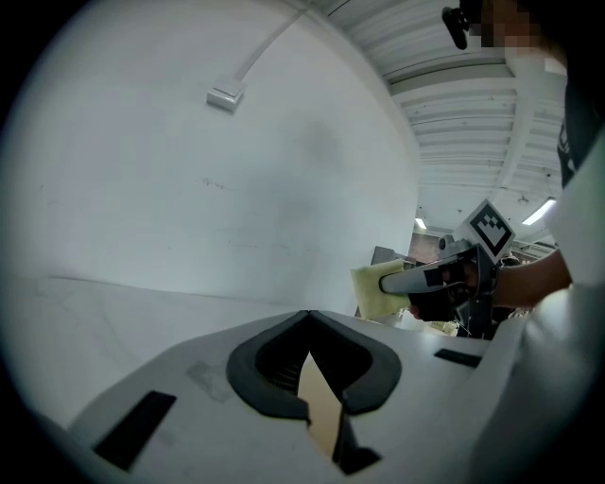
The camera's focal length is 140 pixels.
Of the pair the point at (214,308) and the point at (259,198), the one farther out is the point at (259,198).
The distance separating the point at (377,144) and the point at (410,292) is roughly 0.95 m.
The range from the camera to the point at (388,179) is 0.87 m.
